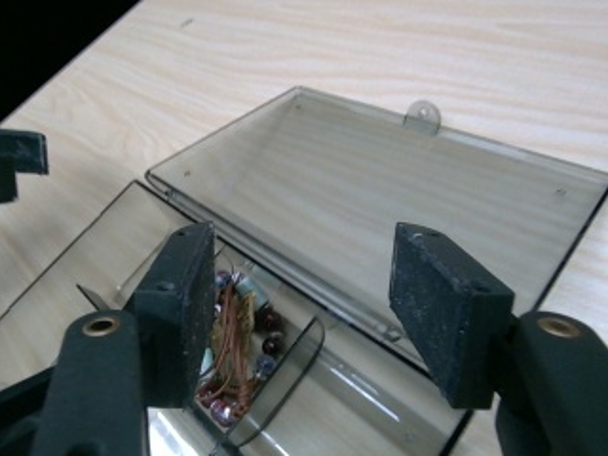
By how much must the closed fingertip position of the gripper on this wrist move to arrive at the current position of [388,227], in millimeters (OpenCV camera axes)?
(42, -7, 93)

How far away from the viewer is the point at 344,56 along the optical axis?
0.288 meters

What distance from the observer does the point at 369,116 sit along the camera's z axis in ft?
0.821

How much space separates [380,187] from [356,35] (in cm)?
14.0

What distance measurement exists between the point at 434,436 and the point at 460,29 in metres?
0.239

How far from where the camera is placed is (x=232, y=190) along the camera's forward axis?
24.8cm

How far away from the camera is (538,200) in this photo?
7.60 inches

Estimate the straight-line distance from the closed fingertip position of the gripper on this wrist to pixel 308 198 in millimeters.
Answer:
118

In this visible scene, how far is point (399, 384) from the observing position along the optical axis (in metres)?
0.166

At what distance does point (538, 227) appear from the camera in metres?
0.187

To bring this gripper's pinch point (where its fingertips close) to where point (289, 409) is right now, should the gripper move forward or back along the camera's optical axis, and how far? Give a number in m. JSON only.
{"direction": "forward", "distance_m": 0.058}

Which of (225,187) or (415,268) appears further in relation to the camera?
(225,187)

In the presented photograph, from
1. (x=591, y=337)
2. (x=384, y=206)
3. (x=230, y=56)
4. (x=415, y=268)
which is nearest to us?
(x=591, y=337)

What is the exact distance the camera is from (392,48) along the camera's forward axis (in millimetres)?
279

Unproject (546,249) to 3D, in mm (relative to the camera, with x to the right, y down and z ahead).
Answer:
(100, 9, 180)

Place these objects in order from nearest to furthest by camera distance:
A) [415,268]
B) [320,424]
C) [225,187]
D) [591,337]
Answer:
[591,337] → [415,268] → [320,424] → [225,187]

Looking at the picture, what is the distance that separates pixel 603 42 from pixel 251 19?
25.0cm

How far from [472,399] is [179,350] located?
0.054 meters

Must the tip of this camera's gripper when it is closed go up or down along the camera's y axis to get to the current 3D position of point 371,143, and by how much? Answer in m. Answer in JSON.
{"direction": "up", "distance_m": 0.054}

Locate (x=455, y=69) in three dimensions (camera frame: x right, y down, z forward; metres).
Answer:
(0.089, -0.094, 0.252)

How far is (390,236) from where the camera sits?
203mm

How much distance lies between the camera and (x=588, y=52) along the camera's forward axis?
9.12 inches

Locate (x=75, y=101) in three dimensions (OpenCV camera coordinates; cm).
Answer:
(-21.4, -11.9, 36.8)

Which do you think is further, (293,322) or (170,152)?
(170,152)

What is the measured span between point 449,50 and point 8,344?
11.67 inches

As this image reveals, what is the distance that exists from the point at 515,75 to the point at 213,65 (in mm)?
218
